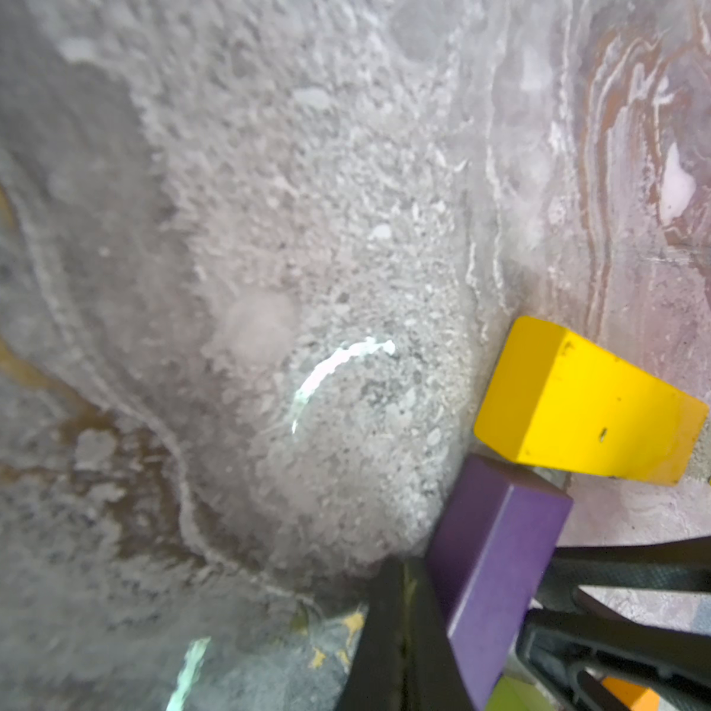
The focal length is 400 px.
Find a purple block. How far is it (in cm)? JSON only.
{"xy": [504, 514], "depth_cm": 8.9}
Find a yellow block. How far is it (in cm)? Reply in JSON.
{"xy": [575, 410], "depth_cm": 9.3}
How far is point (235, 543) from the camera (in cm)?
7.3
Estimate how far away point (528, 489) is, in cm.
9.2
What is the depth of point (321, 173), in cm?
6.5
